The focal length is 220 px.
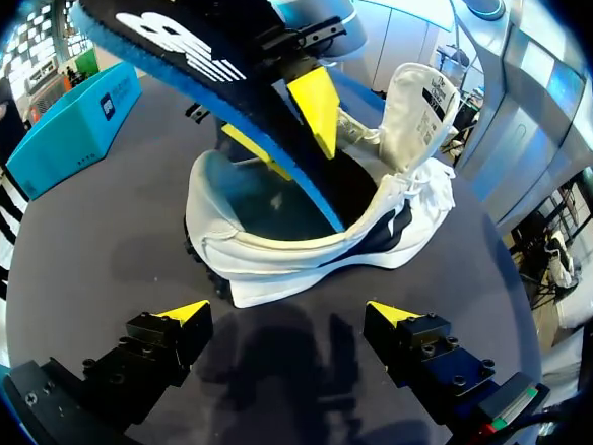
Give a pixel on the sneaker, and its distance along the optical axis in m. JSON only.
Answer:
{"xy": [302, 249], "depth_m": 0.124}

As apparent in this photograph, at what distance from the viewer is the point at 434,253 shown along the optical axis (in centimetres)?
21.9

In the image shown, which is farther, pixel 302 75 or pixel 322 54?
pixel 322 54

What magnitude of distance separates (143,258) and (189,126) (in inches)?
10.06

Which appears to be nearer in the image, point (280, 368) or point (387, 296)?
point (280, 368)

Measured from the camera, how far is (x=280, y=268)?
136mm

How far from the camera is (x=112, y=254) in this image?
18.3 cm

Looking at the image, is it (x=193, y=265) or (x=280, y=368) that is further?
(x=193, y=265)

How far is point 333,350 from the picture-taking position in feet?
0.52

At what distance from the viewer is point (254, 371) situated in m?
0.14

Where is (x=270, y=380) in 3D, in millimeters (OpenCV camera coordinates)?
(-20, 129, 141)

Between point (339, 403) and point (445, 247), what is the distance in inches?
8.50

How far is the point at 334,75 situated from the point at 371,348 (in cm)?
66.0

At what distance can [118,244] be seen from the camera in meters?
0.19

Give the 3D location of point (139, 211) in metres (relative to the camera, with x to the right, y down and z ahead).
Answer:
(-0.197, -0.014, 0.218)

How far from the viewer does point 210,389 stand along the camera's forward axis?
0.13 m

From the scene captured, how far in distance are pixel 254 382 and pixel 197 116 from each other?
8.70 inches

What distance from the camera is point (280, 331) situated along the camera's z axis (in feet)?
0.54
